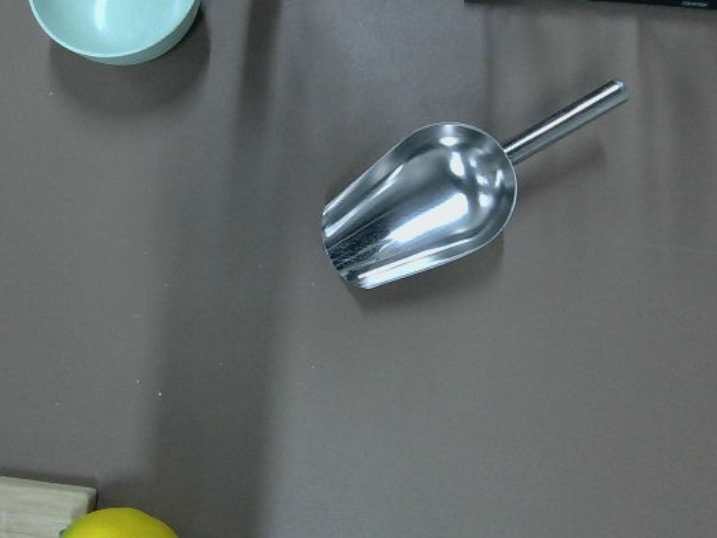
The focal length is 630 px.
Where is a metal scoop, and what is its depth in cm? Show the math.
Location: (439, 196)
Opposite edges: (457, 124), (500, 230)
Size in pixels = √((500 - 457)² + (230 - 124)²) = 114 px
True size ≈ 8.3 cm
Distance from the camera = focal length · true size / size in pixels = 630 · 8.3 / 114 = 45.9 cm
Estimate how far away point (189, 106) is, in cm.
51.7
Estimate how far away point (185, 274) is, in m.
0.495
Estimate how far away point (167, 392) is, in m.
0.481
